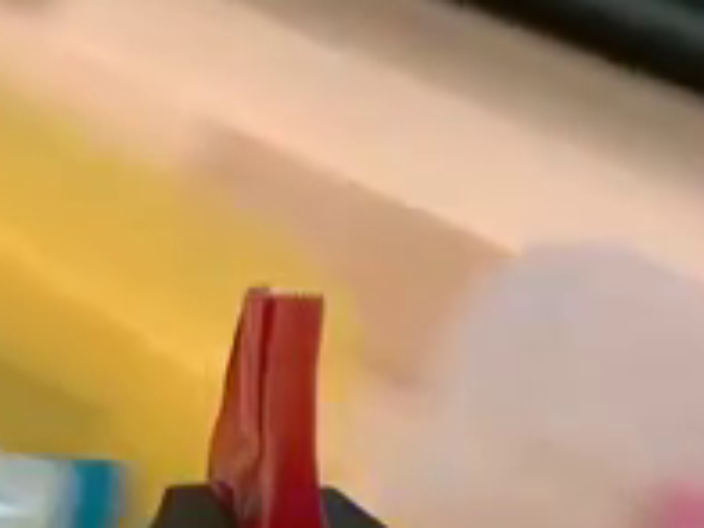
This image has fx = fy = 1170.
Taking 12 cm as the threshold, is the spot at pixel [554, 134] beyond it from the camera?
Answer: Yes
Taking 40 cm as the threshold, is the spot at pixel [335, 450] beyond it from the camera?
Answer: No
Taking 50 cm as the threshold, is the spot at pixel [662, 41] beyond it from the camera?
Answer: No
Taking 20 cm as the threshold, is the spot at pixel [127, 127] beyond it from the camera?
Answer: Yes
Taking 20 cm as the threshold, is the spot at pixel [281, 238] beyond it from the camera?
Answer: Yes
Taking 50 cm as the threshold, is the spot at pixel [497, 16] beyond it from the camera?
Answer: No
distance from camera to the spot at pixel [691, 296]?
Answer: Approx. 25.9 cm
Now find how far the spot at pixel [281, 238] is from the spot at pixel [497, 16].
Answer: Approx. 7.5 cm
